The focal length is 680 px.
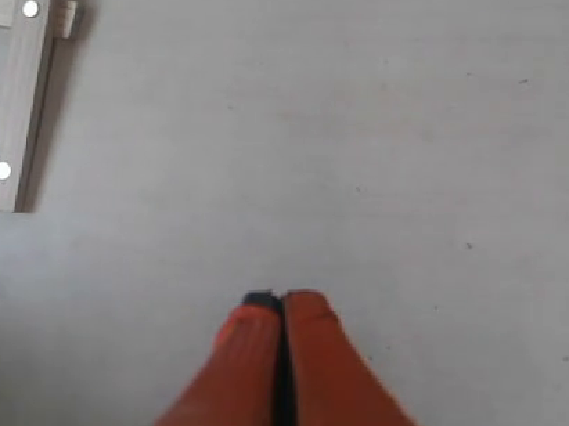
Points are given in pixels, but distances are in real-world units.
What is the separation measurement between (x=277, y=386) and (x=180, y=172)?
21.0 cm

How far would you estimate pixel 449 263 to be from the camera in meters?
0.273

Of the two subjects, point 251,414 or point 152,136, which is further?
point 152,136

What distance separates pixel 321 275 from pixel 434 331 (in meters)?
0.049

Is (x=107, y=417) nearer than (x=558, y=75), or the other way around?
(x=558, y=75)

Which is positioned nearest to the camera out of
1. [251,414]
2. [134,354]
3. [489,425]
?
[251,414]

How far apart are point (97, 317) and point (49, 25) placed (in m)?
0.132

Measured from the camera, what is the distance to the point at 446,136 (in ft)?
0.906

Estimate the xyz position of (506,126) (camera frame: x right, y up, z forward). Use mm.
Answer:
(89, 35, 271)

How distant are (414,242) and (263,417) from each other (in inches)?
7.97

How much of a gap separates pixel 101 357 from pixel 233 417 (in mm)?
235

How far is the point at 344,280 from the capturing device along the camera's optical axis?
281 mm

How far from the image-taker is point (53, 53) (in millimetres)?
315

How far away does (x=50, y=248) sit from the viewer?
0.308 m

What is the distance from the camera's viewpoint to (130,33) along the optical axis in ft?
1.013

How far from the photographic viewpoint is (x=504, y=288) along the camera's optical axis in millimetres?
268

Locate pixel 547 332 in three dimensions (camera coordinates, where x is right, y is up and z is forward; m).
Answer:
(0.099, -0.045, 0.263)

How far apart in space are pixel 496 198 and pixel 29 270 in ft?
0.667

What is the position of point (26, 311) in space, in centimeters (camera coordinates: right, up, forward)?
(-11.4, -4.3, 30.8)

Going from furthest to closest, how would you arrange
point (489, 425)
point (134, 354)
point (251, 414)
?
point (134, 354) > point (489, 425) > point (251, 414)

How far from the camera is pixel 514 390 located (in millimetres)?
265

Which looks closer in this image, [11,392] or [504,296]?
[504,296]

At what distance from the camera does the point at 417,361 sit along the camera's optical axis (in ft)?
0.894
